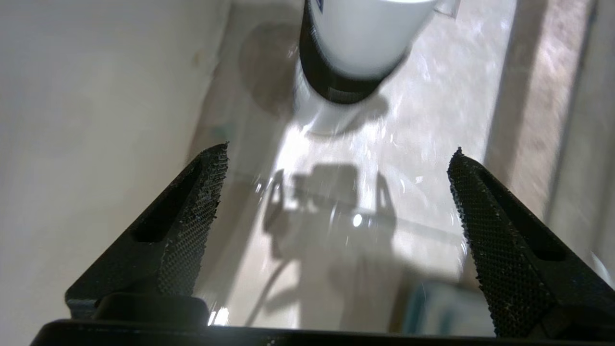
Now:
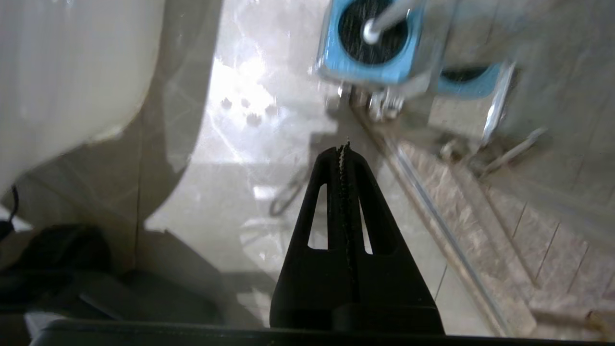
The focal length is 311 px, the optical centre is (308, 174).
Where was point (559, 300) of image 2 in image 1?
out of view
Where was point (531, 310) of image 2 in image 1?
out of view
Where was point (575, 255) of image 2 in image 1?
out of view
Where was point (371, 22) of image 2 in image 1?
out of view
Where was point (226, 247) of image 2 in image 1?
out of view
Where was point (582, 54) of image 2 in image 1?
out of view
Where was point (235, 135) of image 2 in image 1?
out of view
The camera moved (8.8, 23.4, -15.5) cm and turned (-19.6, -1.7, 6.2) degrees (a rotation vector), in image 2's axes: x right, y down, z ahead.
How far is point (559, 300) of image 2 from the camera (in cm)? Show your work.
Match in image 1: out of view, so can't triangulate
Depth by eye ~ 62.3 cm
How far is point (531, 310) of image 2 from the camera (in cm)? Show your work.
Match in image 1: out of view, so can't triangulate
Depth by eye ~ 62.4 cm
